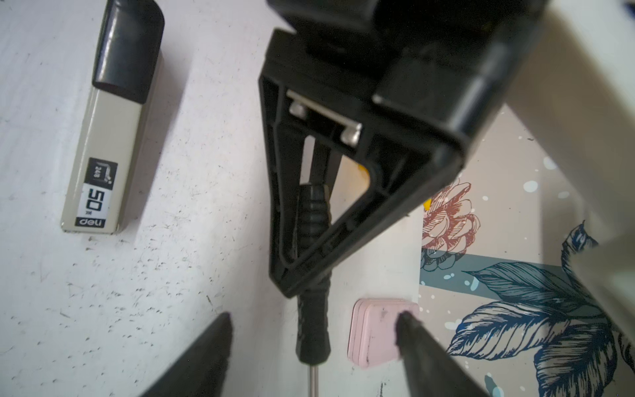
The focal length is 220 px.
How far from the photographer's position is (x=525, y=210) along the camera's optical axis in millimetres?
480

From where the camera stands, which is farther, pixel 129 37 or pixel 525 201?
pixel 525 201

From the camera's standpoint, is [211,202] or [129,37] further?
[211,202]

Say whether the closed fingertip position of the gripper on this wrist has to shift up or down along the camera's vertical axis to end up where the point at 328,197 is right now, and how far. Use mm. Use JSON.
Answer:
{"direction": "up", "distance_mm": 50}

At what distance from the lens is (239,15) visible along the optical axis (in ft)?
0.798

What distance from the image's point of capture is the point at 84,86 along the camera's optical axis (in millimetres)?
159

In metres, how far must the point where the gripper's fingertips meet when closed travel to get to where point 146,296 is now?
0.164

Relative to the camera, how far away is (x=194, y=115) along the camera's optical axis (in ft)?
0.687

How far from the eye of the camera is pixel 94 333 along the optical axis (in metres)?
0.159

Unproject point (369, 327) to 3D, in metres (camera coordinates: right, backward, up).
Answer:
(0.082, -0.342, -0.190)

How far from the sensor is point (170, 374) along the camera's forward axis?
0.205ft

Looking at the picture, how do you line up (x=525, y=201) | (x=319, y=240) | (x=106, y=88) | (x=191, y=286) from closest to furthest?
(x=319, y=240) → (x=106, y=88) → (x=191, y=286) → (x=525, y=201)

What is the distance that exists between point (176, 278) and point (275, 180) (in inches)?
6.54

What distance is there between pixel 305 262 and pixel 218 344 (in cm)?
4.1

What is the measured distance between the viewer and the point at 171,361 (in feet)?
0.626

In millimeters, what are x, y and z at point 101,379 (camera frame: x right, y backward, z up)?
(-156, -161, -125)

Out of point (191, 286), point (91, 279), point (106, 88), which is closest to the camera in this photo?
point (106, 88)

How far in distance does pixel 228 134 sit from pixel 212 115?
0.021 meters

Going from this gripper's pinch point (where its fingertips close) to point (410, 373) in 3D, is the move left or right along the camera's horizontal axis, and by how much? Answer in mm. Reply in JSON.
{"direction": "right", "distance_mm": 37}

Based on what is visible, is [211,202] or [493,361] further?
[493,361]

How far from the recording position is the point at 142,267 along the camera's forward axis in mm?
179

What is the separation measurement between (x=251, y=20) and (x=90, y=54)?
0.157 m

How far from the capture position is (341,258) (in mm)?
81

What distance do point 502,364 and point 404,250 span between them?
10.93 inches

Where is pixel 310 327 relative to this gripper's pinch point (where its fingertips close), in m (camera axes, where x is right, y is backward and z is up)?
(-0.002, -0.001, -0.002)

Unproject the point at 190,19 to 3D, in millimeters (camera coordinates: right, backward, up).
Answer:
(-118, -209, 155)

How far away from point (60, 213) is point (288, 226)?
170mm
